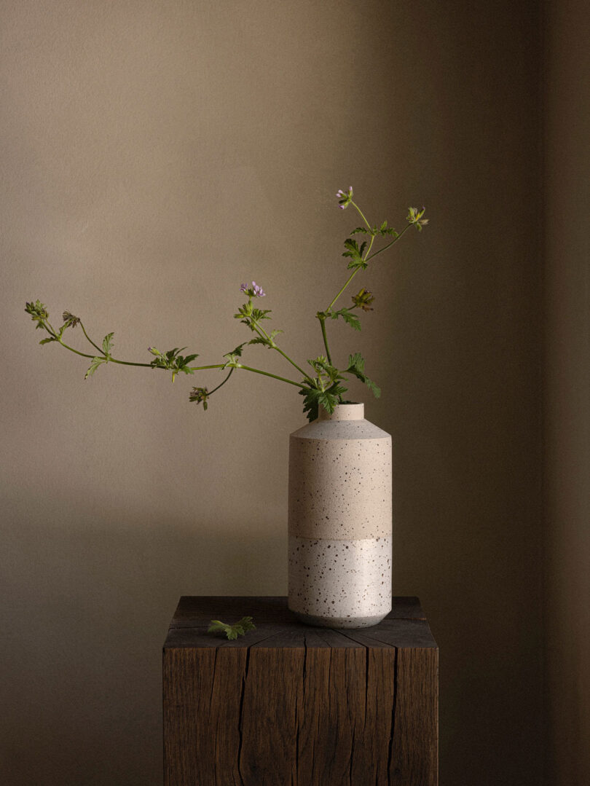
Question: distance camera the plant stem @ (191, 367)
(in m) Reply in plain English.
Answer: 1.48 m, roughly.

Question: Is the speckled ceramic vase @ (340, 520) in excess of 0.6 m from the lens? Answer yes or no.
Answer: Yes

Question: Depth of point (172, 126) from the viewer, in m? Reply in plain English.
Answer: Close to 1.53 m.

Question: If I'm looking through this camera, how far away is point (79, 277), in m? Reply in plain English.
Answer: I'd estimate 1.54 m.

